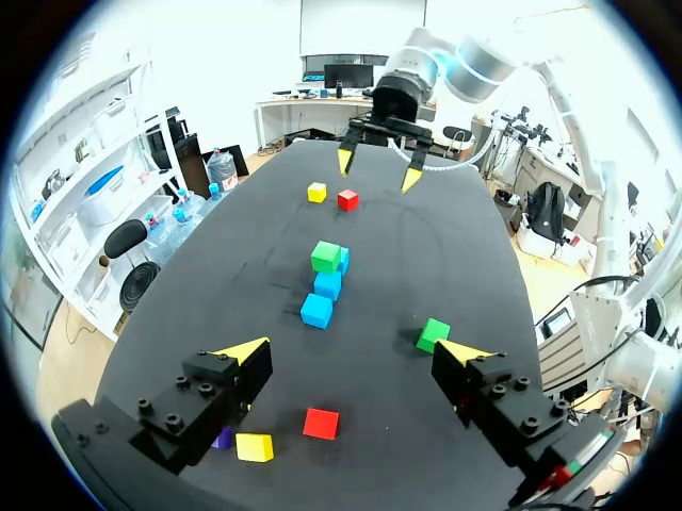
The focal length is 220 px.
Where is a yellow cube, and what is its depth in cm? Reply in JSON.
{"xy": [318, 188], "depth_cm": 44.6}
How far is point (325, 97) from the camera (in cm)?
205.9
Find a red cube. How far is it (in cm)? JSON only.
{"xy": [321, 421], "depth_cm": 17.5}
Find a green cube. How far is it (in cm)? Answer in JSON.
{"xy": [437, 330], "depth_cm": 24.5}
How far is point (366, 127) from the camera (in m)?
0.31
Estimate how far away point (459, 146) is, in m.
1.76
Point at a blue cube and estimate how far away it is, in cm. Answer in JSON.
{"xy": [318, 308], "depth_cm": 26.3}
